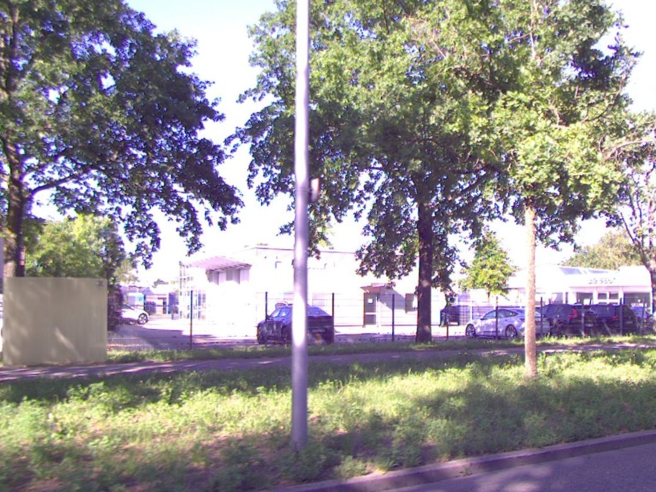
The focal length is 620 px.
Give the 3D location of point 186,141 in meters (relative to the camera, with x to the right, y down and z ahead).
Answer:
(-3.40, -2.42, 15.55)

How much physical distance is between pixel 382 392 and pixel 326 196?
485 inches

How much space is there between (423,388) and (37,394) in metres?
5.43

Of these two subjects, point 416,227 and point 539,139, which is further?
point 416,227

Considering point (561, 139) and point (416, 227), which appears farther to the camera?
point (416, 227)

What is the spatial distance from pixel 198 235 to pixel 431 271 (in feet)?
29.2

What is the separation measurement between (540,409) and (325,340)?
1201cm

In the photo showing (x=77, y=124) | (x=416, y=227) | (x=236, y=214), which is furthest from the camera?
(x=416, y=227)

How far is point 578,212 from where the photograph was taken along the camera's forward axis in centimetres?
970

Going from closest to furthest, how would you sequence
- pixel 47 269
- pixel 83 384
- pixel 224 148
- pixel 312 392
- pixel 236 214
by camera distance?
pixel 312 392, pixel 83 384, pixel 224 148, pixel 236 214, pixel 47 269

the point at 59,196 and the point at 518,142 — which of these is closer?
the point at 518,142

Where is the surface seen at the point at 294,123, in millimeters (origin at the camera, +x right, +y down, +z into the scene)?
(-296, -1068, 5809)

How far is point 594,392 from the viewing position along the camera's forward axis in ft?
27.3

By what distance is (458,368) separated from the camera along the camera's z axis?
35.5 feet

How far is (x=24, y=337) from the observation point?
59.3 feet

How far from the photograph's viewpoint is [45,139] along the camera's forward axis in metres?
15.1

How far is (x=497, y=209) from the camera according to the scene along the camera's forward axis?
72.6 feet

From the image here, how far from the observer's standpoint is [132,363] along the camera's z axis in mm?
12604

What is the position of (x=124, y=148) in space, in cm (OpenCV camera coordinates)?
(-576, -265, 1831)

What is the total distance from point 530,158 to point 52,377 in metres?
7.94

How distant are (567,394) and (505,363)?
381 cm

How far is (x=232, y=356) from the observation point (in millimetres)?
13802

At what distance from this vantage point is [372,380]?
9729mm
